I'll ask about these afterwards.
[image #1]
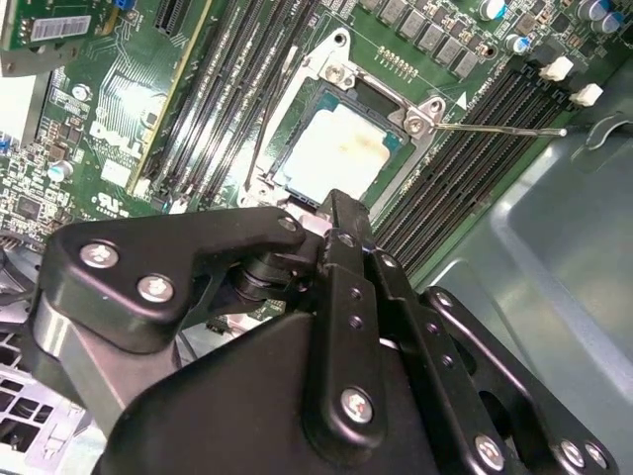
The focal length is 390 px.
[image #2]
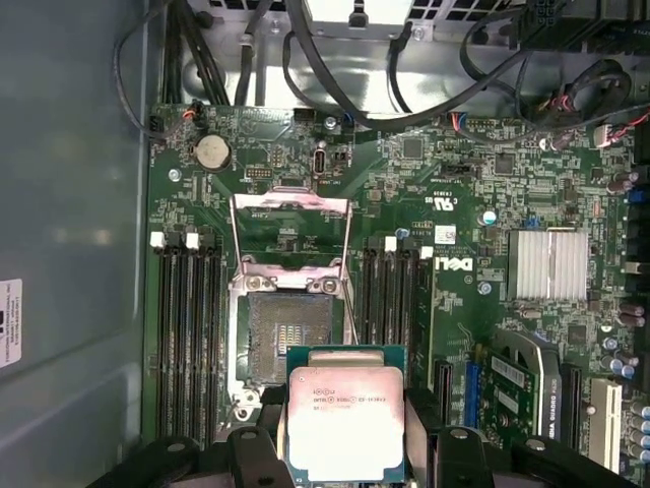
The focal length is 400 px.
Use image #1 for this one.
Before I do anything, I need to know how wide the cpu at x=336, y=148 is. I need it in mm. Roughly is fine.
44
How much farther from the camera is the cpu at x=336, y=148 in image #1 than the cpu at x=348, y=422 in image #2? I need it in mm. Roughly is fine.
49
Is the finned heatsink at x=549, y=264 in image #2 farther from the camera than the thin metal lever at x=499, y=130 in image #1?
Yes.
